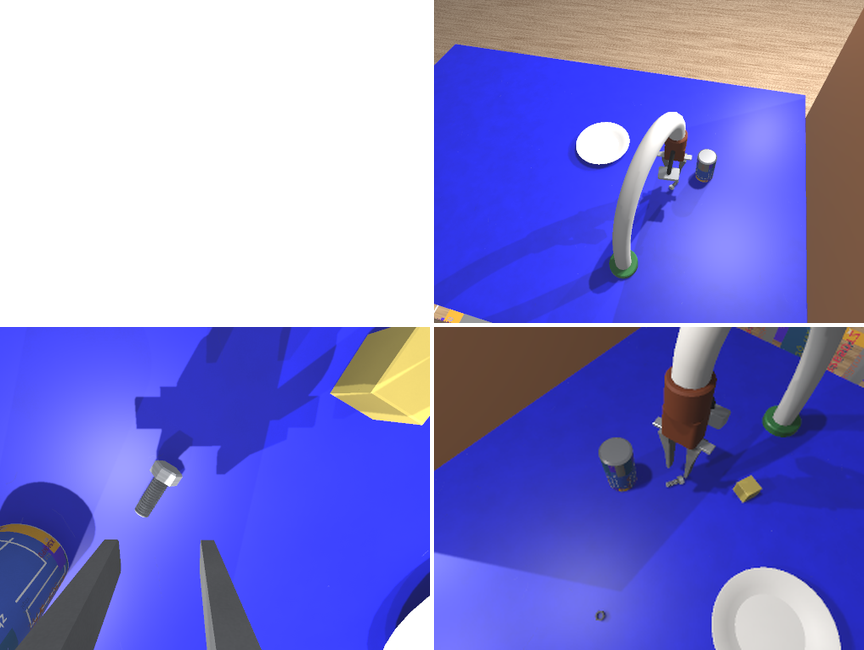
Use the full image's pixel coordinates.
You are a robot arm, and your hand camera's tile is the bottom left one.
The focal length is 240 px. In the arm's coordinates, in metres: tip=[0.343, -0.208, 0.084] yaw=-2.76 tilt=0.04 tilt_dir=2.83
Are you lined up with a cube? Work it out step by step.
Cube: pixel (400, 373)
Going straight down, the gripper lands at: (166, 491)
Gap right in the picture ~ 0.122 m
Gap up in the picture ~ 0.078 m
Picture right, in the arm's axes = (cos(yaw), sin(yaw)) = (cos(-2.76), sin(-2.76)) = (-0.928, -0.372)
Picture up, in the arm's axes = (-sin(yaw), cos(yaw)) = (0.372, -0.928)
Move = gap right * picture right + gap up * picture up = 0.122 * (-0.928, -0.372) + 0.078 * (0.372, -0.928) = (-0.084, -0.118) m
Goal = tip + move = (0.343, -0.208) + (-0.084, -0.118) = (0.259, -0.326) m
Distance to move = sqrt((-0.084)**2 + (-0.118)**2) = 0.145 m
Lined up (within 0.02 m)? 0.145 >= 0.02, so no
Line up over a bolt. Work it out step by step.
Bolt: pixel (157, 486)
Going straight down, the gripper lands at: (166, 491)
Gap right in the picture ~ -0.005 m
Gap up in the picture ~ 0.009 m
Picture right, in the arm's axes = (cos(yaw), sin(yaw)) = (cos(-2.76), sin(-2.76)) = (-0.928, -0.372)
Picture up, in the arm's axes = (-sin(yaw), cos(yaw)) = (0.372, -0.928)
Move = gap right * picture right + gap up * picture up = -0.005 * (-0.928, -0.372) + 0.009 * (0.372, -0.928) = (0.008, -0.006) m
Goal = tip + move = (0.343, -0.208) + (0.008, -0.006) = (0.351, -0.214) m
Distance to move = sqrt(0.008**2 + (-0.006)**2) = 0.010 m
Lined up already (within 0.02 m)? 0.010 < 0.02, so yes
